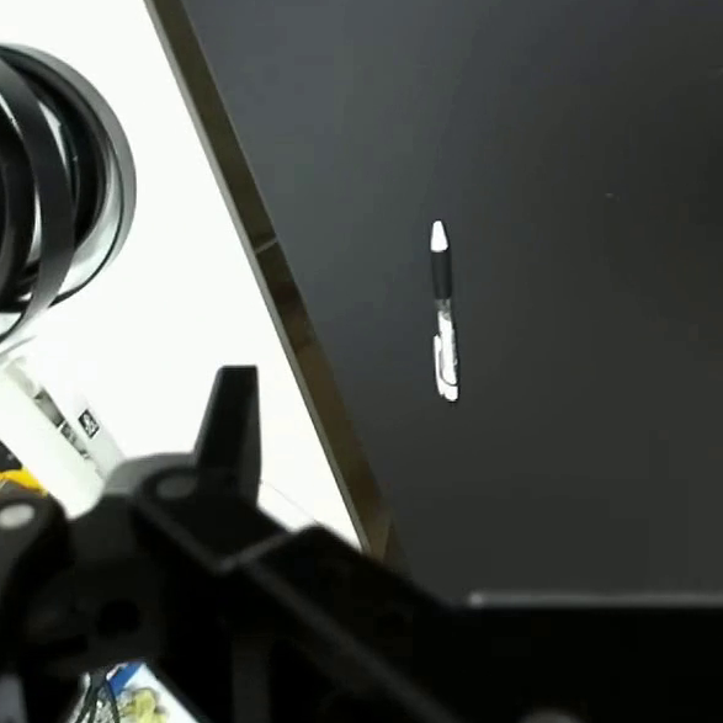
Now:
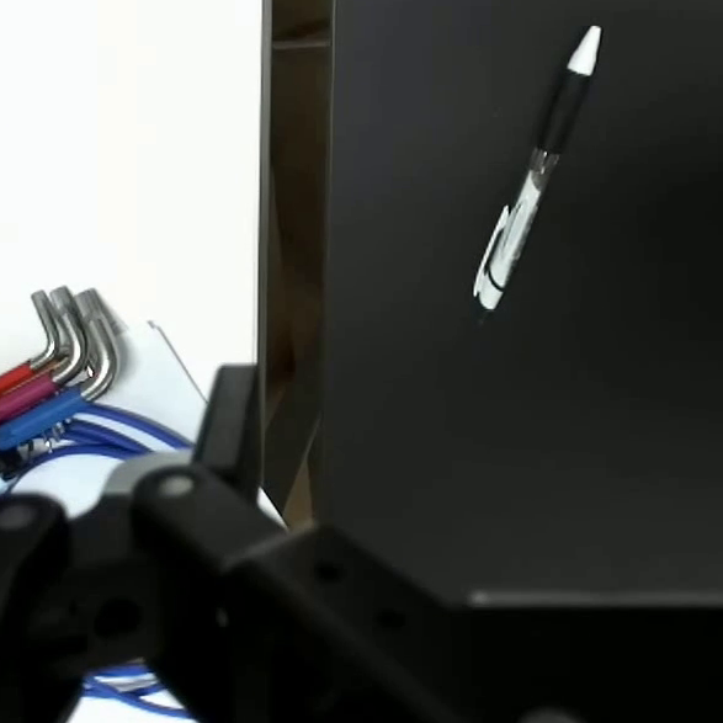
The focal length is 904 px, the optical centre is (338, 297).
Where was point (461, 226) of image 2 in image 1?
[415, 357]
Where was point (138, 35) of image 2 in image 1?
[188, 315]
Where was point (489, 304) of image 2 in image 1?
[452, 397]
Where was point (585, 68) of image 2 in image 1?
[442, 246]
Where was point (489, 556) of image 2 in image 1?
[530, 556]
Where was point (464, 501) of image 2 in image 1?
[497, 525]
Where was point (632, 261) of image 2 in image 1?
[525, 340]
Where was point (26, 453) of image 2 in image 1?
hidden
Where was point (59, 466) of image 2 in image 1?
hidden
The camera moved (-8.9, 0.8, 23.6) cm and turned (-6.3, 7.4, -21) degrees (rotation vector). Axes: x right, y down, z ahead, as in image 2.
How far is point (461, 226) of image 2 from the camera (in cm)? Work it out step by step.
In image 1: (415, 357)
Lens distortion: small
Without the rotation = (415, 357) rotated by (6.3, -7.4, 21) degrees = (292, 262)
Shift in x = 292 - 461 = -169 px
Pixels from centre = 292 - 338 = -46 px
Depth = (focal length · move right - pixels from centre · move ahead) / shift = (904 · (-8.9) - (-46) · 23.6) / (-169) = (-8045.6 - (-1085.6)) / (-169) = -6960 / (-169) = 41.2 cm
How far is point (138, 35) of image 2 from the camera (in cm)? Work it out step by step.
In image 1: (188, 315)
Lens distortion: small
Without the rotation = (188, 315) rotated by (6.3, -7.4, 21) degrees = (88, 138)
Shift in y = 138 - 35 = 103 px
Pixels from centre = 138 - 297 = -159 px
Depth = (focal length · move down - pixels from centre · move ahead) / shift = (904 · 0.8 - (-159) · 23.6) / 103 = (723.2 - (-3752.4)) / 103 = 4475.6 / 103 = 43.5 cm
